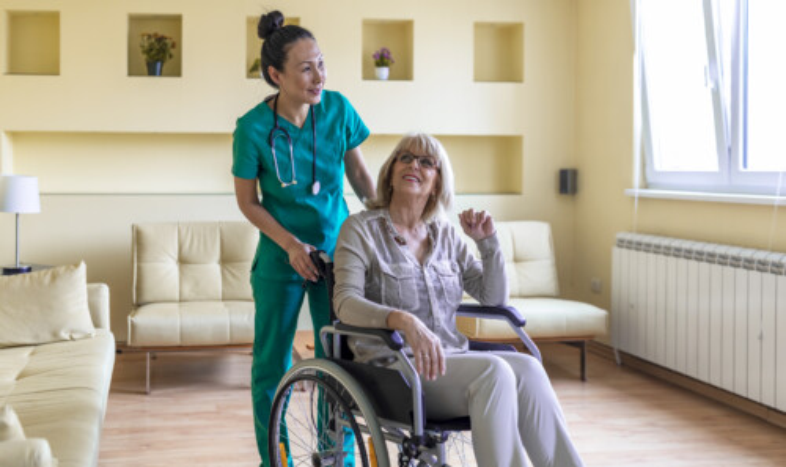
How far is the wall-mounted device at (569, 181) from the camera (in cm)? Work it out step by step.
Edge pixels: (568, 168), (568, 195)
Actual size ≈ 16.9 cm
Apparent size = 195 - 168 = 27 px
Focal length ≈ 960 px
Depth = focal length * actual size / apparent size = 960 * 16.9 / 27 = 600.9 cm
